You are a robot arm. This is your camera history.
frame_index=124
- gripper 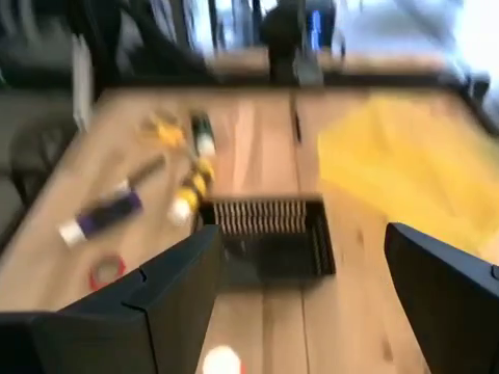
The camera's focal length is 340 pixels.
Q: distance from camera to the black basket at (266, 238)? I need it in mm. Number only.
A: 435
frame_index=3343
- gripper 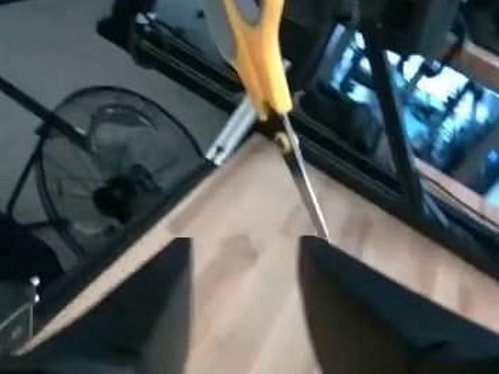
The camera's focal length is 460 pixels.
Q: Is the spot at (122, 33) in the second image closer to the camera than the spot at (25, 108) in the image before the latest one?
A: yes
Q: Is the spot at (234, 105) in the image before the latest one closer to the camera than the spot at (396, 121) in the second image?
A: no
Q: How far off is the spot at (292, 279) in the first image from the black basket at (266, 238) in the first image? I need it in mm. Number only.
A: 82
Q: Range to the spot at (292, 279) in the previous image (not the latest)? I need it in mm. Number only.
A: 364
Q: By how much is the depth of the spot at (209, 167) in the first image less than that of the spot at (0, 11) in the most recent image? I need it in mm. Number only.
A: 1719
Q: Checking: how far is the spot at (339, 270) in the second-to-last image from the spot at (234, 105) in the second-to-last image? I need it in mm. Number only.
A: 391
